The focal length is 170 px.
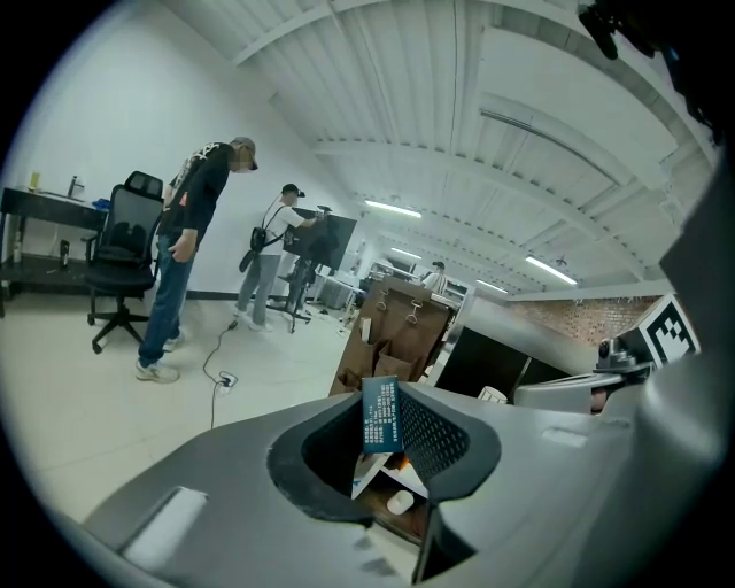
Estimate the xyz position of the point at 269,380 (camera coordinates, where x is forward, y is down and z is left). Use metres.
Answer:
(1.157, 0.665, 0.778)

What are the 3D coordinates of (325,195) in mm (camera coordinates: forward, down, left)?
(2948, -1875, 828)

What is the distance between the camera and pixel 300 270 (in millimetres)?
2363

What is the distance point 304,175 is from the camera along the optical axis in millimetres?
2352

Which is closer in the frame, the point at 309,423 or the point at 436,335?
the point at 309,423

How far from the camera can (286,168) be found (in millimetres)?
2028

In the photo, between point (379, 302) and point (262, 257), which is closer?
point (379, 302)

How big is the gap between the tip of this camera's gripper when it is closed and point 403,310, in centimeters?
38.0

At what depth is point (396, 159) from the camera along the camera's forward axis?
1.895 m

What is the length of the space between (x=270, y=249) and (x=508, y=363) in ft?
7.131

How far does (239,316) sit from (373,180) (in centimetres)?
300.4

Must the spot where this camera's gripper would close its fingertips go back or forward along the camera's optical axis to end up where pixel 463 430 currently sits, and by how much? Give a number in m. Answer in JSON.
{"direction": "back", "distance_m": 0.064}

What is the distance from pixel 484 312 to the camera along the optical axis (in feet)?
1.161

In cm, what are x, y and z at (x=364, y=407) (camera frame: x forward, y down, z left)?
(9.0, 6.5, 0.3)

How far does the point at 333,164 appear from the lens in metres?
2.644

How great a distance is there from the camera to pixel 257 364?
1.257 meters

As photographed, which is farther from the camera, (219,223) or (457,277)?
(457,277)

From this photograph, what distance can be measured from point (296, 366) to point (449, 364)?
150.6 centimetres

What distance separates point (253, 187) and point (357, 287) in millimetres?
2589

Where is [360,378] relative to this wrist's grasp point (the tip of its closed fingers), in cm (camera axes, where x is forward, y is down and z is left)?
(42.2, 21.8, 3.9)

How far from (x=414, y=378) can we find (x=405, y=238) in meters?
3.968

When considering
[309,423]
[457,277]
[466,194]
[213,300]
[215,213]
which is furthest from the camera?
[457,277]

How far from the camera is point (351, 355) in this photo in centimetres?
54.5

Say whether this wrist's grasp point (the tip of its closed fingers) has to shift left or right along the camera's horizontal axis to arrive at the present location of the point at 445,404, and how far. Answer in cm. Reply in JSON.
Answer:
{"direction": "right", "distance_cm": 2.7}

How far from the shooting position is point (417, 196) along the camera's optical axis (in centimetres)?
277.8

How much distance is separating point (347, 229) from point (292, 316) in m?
1.406

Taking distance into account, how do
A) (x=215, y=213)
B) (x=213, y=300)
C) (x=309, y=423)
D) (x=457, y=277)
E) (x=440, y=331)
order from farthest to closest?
(x=457, y=277), (x=213, y=300), (x=215, y=213), (x=440, y=331), (x=309, y=423)
